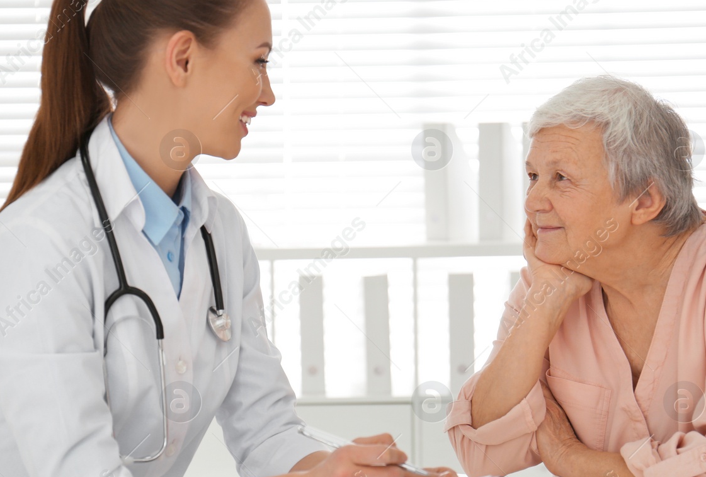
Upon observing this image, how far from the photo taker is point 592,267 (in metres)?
1.46

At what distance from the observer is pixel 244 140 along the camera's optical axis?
3.10 m

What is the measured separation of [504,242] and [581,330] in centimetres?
107

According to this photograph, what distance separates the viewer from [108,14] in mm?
1199

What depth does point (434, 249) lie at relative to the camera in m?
2.55

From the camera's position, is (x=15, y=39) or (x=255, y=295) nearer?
(x=255, y=295)

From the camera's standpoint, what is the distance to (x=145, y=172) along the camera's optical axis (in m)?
1.20

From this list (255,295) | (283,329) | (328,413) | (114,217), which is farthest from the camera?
(283,329)

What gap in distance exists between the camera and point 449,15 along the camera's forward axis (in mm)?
3083

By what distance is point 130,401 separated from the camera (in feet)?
3.46

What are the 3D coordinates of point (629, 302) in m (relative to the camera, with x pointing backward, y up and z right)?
(-1.47, -0.12, 0.49)

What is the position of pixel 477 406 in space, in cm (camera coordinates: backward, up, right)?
(-141, -29, 22)

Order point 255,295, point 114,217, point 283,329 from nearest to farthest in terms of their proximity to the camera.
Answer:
point 114,217, point 255,295, point 283,329

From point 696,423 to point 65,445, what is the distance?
2.92 feet

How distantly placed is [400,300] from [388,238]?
9.6 inches

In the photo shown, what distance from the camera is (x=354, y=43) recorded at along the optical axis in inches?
122

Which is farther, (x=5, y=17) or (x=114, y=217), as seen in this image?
(x=5, y=17)

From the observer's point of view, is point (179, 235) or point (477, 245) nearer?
point (179, 235)

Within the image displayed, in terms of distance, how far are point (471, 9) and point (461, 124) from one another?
0.43 meters

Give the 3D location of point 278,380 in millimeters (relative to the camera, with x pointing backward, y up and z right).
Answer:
(-1322, -235, -124)

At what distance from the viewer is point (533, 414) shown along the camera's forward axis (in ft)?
4.45

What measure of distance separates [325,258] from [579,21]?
53.5 inches

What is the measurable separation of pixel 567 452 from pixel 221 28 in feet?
2.74
